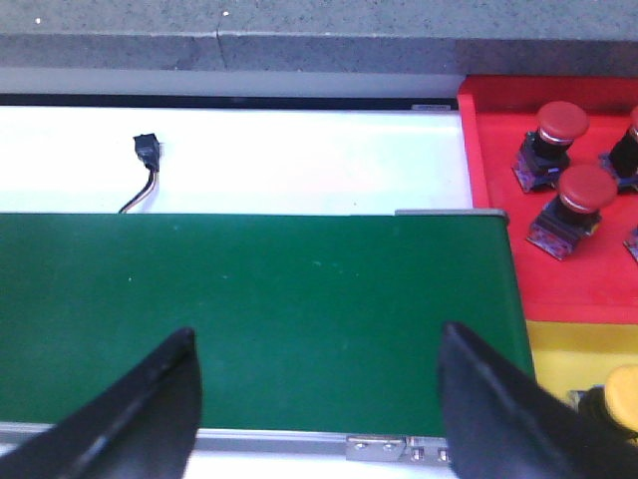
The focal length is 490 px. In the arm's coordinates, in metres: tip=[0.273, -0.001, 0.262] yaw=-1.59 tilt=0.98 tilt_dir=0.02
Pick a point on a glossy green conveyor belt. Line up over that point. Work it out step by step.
Glossy green conveyor belt: pixel (315, 313)
Where the gripper would land: below the image
Offset right in the image ≈ -0.017 m
Offset up in the image ≈ 0.095 m
Image right, in the arm's axes = (cos(yaw), sin(yaw)) = (cos(-1.59), sin(-1.59)) = (-0.019, -1.000)
Image up, in the arm's axes = (-sin(yaw), cos(yaw)) = (1.000, -0.019)
Move = offset right × image right + offset up × image up = -0.017 × (-0.019, -1.000) + 0.095 × (1.000, -0.019) = (0.095, 0.015) m
Target = tip + move = (0.273, -0.001) + (0.095, 0.015) = (0.368, 0.014) m
Distance to move = √(0.095² + 0.015²) = 0.096 m
Lined up already (within 0.02 m)? 0.096 ≥ 0.02, so no
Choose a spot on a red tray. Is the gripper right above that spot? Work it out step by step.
Red tray: pixel (590, 286)
Where the gripper would land: below the image
Offset right in the image ≈ 0.190 m
Offset up in the image ≈ 0.141 m
Image right, in the arm's axes = (cos(yaw), sin(yaw)) = (cos(-1.59), sin(-1.59)) = (-0.019, -1.000)
Image up, in the arm's axes = (-sin(yaw), cos(yaw)) = (1.000, -0.019)
Move = offset right × image right + offset up × image up = 0.190 × (-0.019, -1.000) + 0.141 × (1.000, -0.019) = (0.137, -0.193) m
Target = tip + move = (0.273, -0.001) + (0.137, -0.193) = (0.410, -0.194) m
Distance to move = √(0.137² + (-0.193)²) = 0.237 m
Lined up (within 0.02 m)? 0.237 ≥ 0.02, so no
